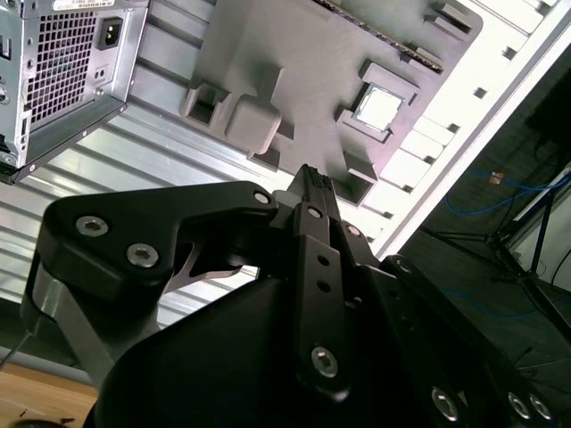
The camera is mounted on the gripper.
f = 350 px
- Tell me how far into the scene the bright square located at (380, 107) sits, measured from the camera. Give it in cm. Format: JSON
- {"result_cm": 33.5}
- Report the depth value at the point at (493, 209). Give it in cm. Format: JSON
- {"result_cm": 138.4}
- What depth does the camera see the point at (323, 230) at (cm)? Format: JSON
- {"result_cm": 11.7}
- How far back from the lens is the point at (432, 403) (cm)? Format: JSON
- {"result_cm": 6.4}
